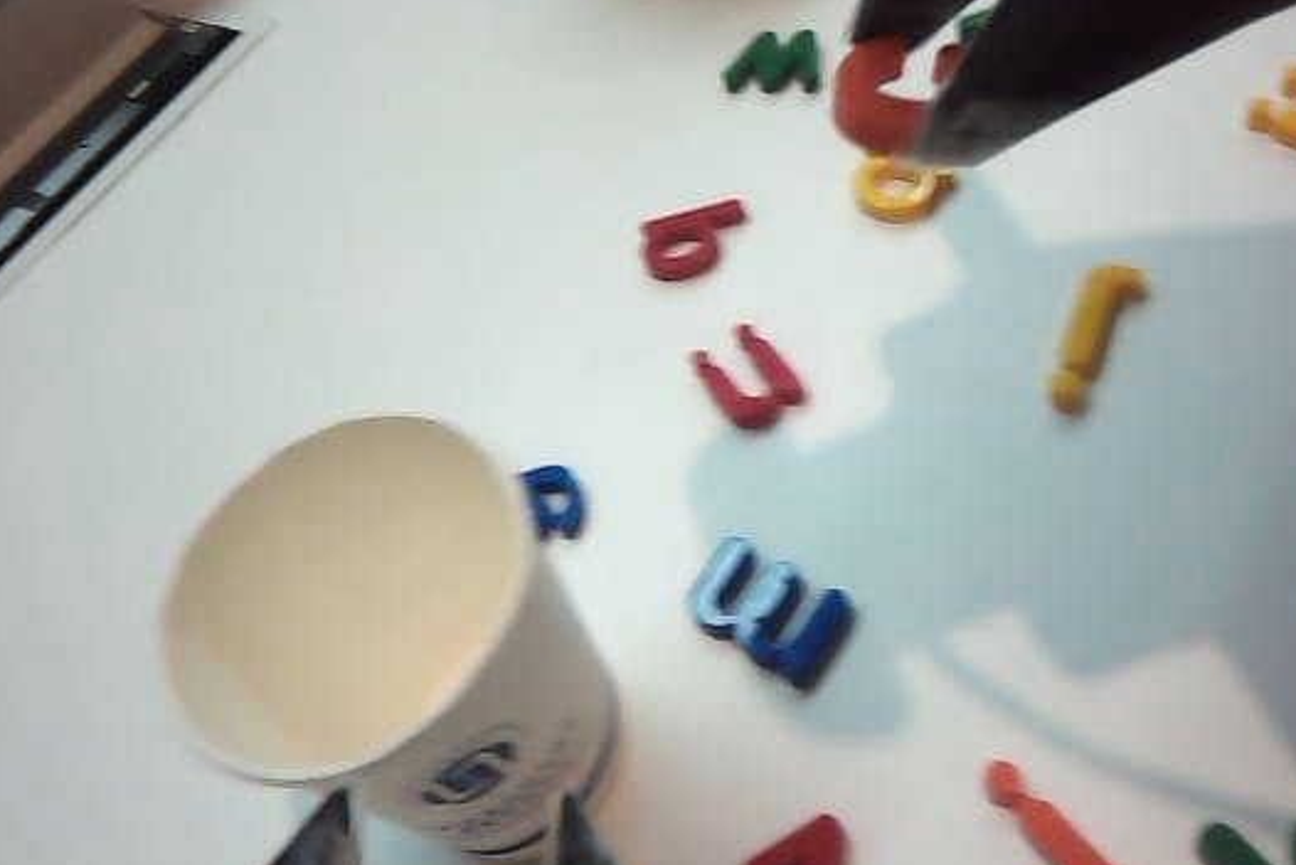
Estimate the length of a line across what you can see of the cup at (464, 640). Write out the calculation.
Real size ~ 9.1 cm
Opposite edges: (191, 547), (613, 691)
Apparent size = sqrt((613 - 191)**2 + (691 - 547)**2) = 446 px
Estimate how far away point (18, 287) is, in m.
0.46
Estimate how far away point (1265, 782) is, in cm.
20.2
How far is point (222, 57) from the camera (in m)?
0.51
